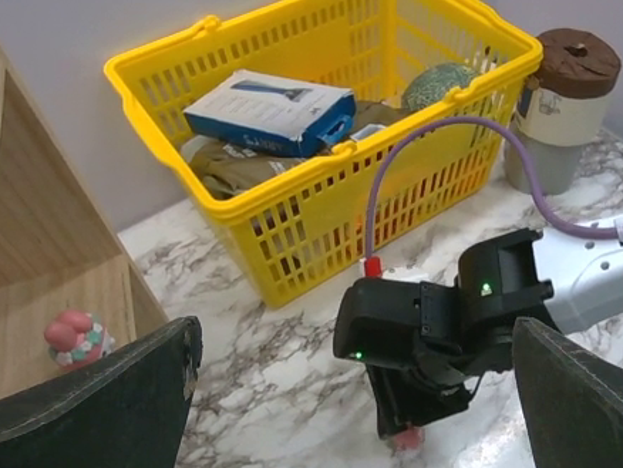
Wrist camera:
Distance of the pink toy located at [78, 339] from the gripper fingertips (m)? Around 0.335 meters.
